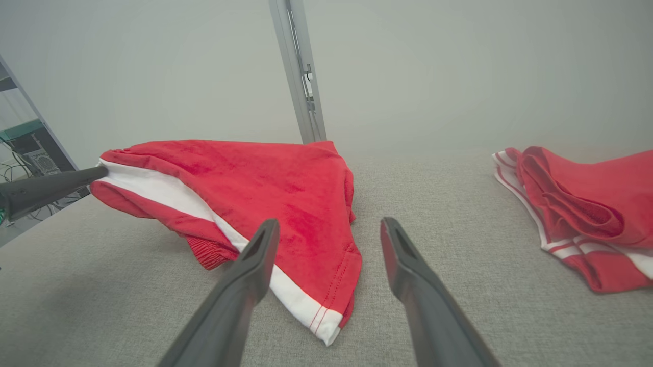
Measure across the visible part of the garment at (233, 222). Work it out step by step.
True size ≈ 15.1 cm
Endpoints: (205, 267), (284, 144)
Size in pixels = √((284 - 205)² + (267 - 144)²) = 146 px
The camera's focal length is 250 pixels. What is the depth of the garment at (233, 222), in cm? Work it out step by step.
Distance from the camera = focal length × true size / size in pixels = 250 × 15.1 / 146 = 25.9 cm
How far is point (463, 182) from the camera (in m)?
0.300
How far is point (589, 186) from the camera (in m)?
0.203
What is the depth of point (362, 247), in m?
0.232
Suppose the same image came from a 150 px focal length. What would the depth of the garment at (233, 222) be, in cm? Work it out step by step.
Distance from the camera = focal length × true size / size in pixels = 150 × 15.1 / 146 = 15.5 cm
